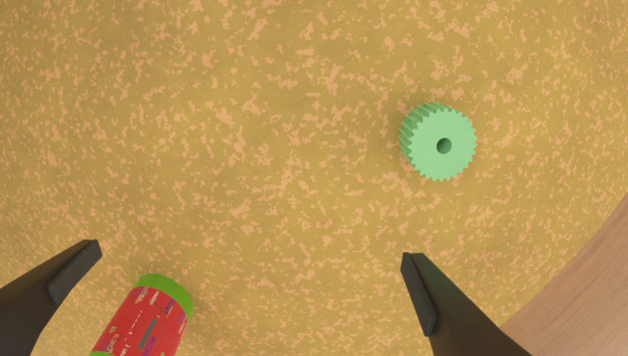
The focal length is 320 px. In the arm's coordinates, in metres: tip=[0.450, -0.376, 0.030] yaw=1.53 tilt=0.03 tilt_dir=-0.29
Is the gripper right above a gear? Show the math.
Gear: at (429, 136)
Where the gripper would land: (269, 170)
Offset right in the image ~ 0.080 m
Offset up in the image ~ 0.026 m
Image right, in the arm's axes = (cos(yaw), sin(yaw)) = (cos(1.53), sin(1.53)) = (0.041, 0.999)
Image up, in the arm's axes = (-sin(yaw), cos(yaw)) = (-0.999, 0.041)
Move = offset right * image right + offset up * image up = 0.080 * (0.041, 0.999) + 0.026 * (-0.999, 0.041) = (-0.023, 0.081) m
New position = tip + move = (0.450, -0.376) + (-0.023, 0.081) = (0.427, -0.295) m
Distance to move = sqrt((-0.023)**2 + 0.081**2) = 0.084 m
Lined up (within 0.02 m)? 0.084 >= 0.02, so no
